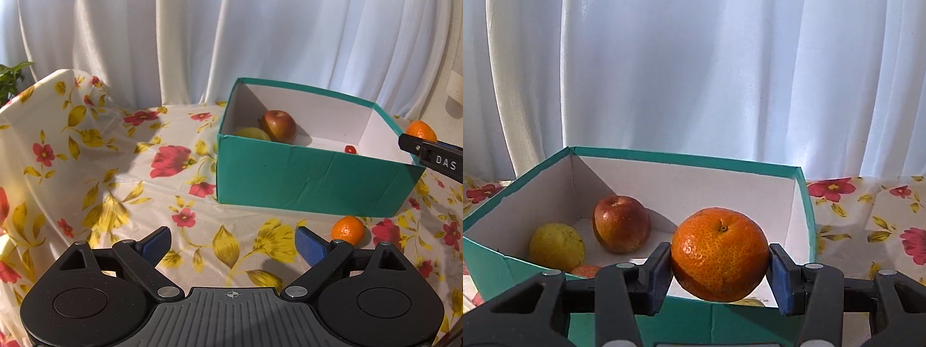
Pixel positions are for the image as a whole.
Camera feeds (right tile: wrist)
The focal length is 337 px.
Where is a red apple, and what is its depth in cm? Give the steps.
Pixel: (621, 223)
Edge pixels: (622, 195), (622, 254)
Apparent size = 254 - 195 = 59 px
Actual size ≈ 6.8 cm
Distance from the camera = focal length · actual size / apparent size = 337 · 6.8 / 59 = 38.8 cm
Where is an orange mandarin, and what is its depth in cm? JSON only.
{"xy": [719, 253], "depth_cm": 11.9}
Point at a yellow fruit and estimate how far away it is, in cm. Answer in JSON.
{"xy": [557, 245], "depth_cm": 31.5}
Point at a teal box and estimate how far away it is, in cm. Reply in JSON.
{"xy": [511, 264], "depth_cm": 20.2}
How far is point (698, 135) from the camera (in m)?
0.523
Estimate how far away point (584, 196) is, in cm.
42.3
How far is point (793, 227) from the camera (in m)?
0.350
